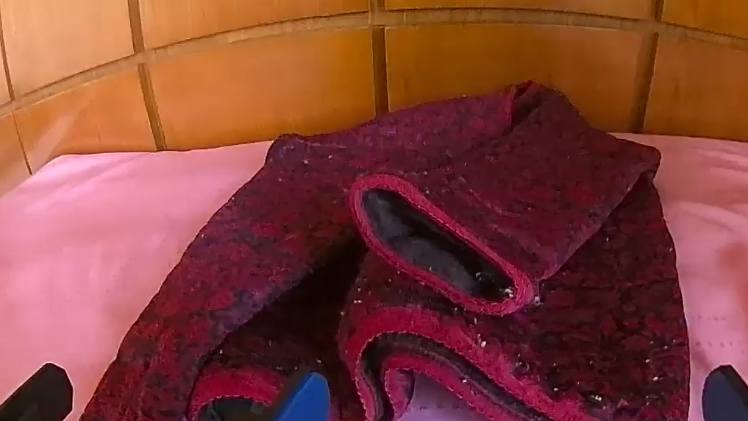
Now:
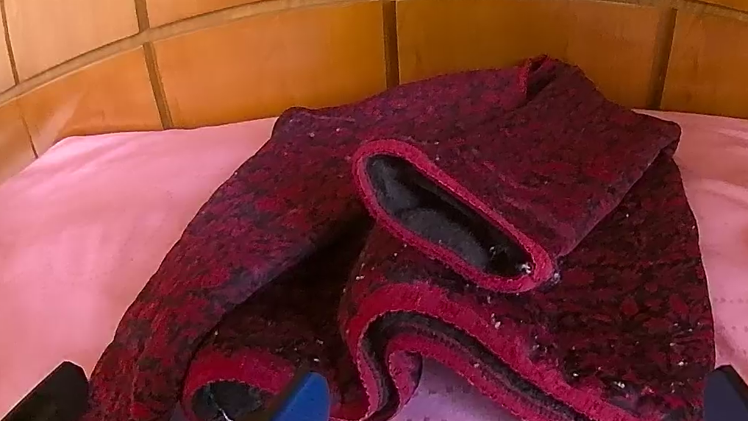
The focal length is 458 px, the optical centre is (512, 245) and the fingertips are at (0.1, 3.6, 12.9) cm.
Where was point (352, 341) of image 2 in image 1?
[350, 360]
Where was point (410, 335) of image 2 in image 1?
[403, 354]
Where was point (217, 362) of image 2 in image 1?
[222, 379]
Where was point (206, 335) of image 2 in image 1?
[211, 354]
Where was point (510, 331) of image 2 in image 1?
[495, 350]
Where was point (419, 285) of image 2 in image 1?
[412, 308]
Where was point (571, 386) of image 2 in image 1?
[552, 399]
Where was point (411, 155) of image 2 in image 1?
[403, 189]
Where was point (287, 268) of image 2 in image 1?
[286, 291]
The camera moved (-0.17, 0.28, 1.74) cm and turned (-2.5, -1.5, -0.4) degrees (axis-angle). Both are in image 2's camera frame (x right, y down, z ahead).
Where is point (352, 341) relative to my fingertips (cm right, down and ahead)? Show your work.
Match in image 1: (350, 360)
Lens distortion: too large to triangulate
Estimated depth ~ 16.0 cm
Right of the camera ~ -5.9 cm
Down from the camera ~ 3.6 cm
Offset = (right, down, depth) - fingertips = (-5.9, 3.6, 16.0) - (0.1, 3.6, 12.9) = (-6.0, 0.0, 3.1) cm
If I closed now, would that point be between the fingertips? no
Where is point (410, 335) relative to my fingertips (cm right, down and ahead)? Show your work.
Match in image 1: (403, 354)
Lens distortion: small
Corrected for the turn = (403, 354) rotated by (2.5, 1.5, 0.4) degrees = (416, 332)
Shift in x = 416 - 410 = 6 px, too small to triangulate
Estimated depth ~ 16.1 cm
Right of the camera ~ -3.7 cm
Down from the camera ~ 3.3 cm
Offset = (right, down, depth) - fingertips = (-3.7, 3.3, 16.1) - (0.1, 3.6, 12.9) = (-3.8, -0.3, 3.2) cm
If I closed now, would that point be between the fingertips? no
